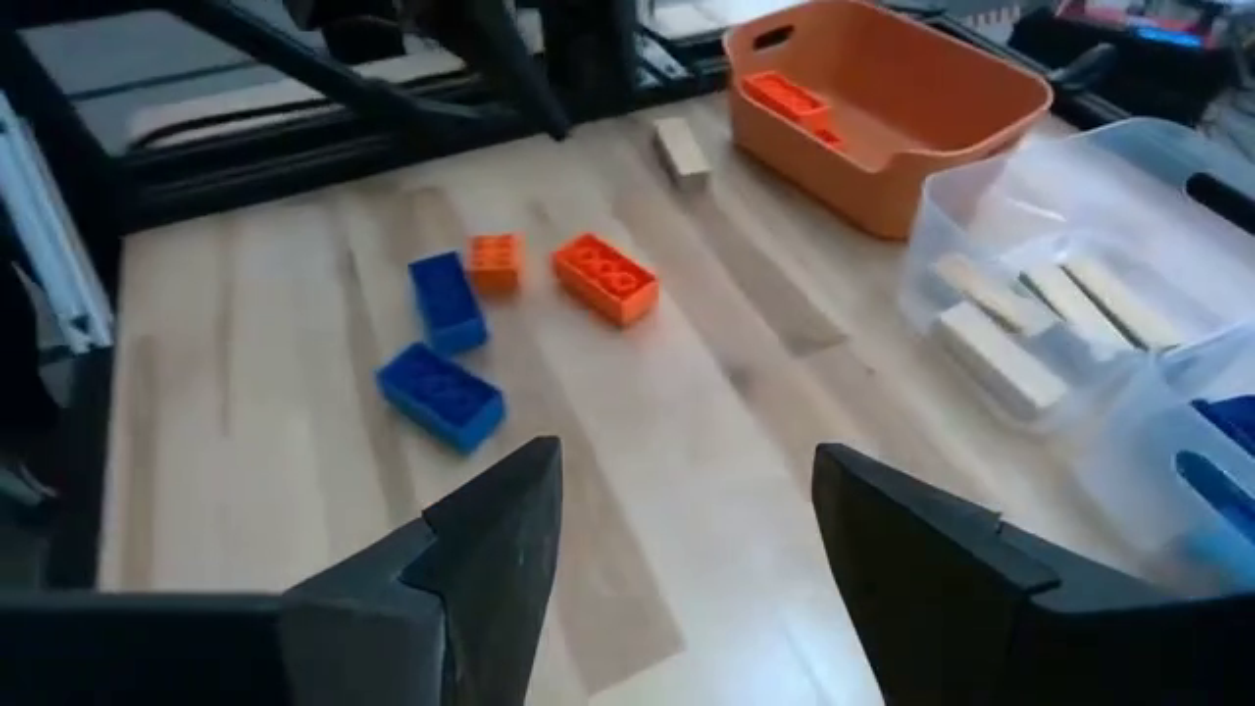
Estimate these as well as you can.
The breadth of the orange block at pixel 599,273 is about 38 millimeters.
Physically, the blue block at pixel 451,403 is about 69 millimeters in length.
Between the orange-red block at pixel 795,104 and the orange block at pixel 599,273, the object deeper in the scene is the orange-red block.
